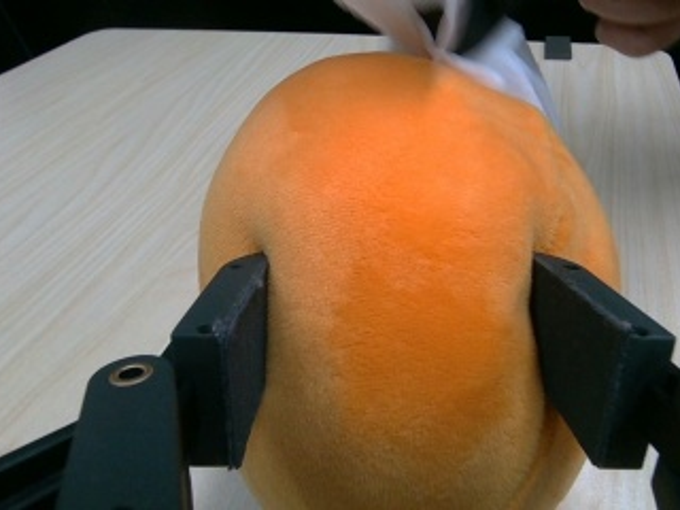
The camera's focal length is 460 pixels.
Is pixel (224, 481) nearer to the camera than pixel (500, 200), or the other way round?
pixel (500, 200)

Check whether pixel (287, 35) lies at a greater depth than pixel (177, 168). Reply YES or NO.
YES

Determine the distance from pixel (538, 383) to pixel (500, 200).
3.4 centimeters

Work out how far pixel (100, 258) is from pixel (177, 168).
8.2 centimeters

